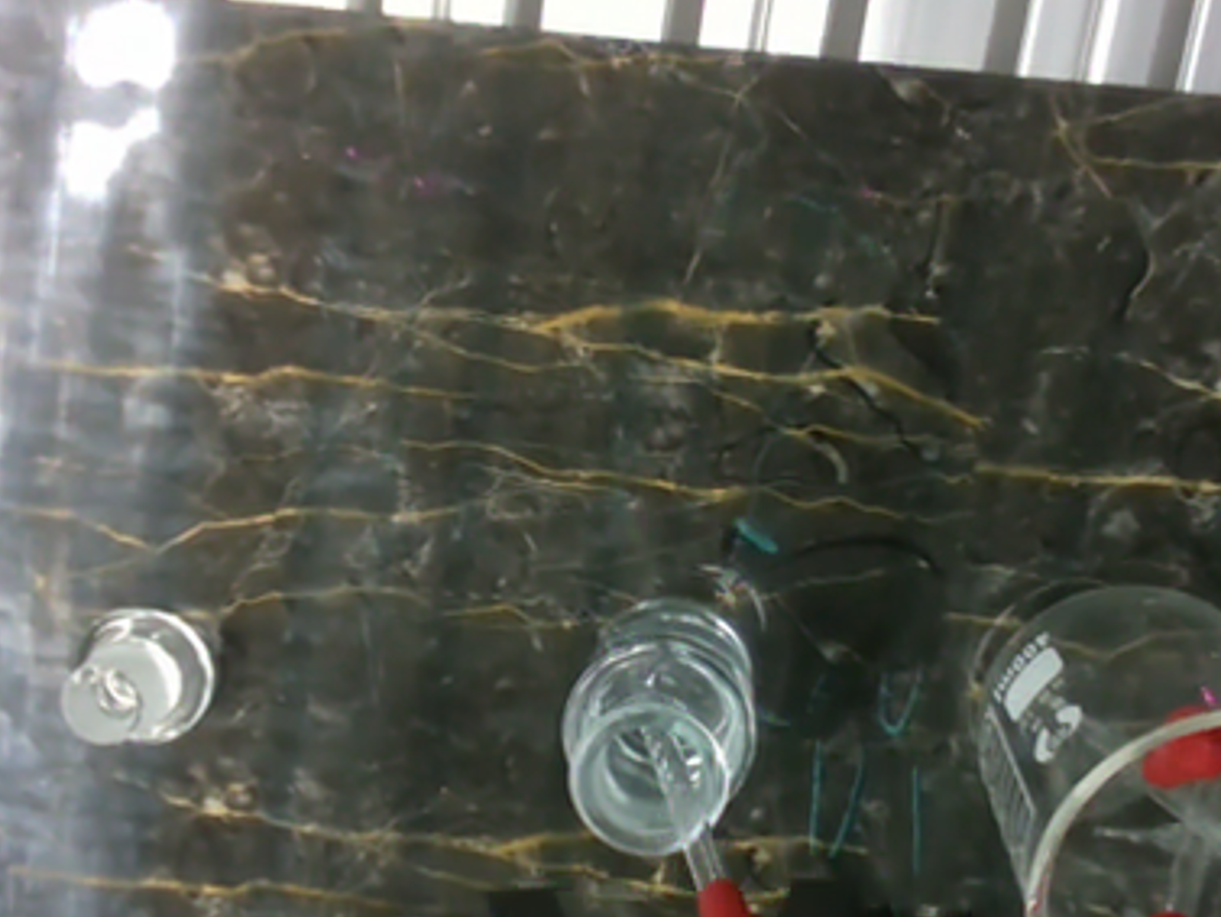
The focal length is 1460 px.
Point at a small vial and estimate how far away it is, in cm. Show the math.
Position in the image: (137, 695)
Edges: (137, 610), (137, 743)
Size in pixels = 743 − 610 = 133 px
True size ≈ 3.6 cm
Distance from the camera = focal length × true size / size in pixels = 1460 × 3.6 / 133 = 39.5 cm
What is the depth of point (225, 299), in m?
0.381
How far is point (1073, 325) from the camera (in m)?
0.370
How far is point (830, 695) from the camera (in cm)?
39.4
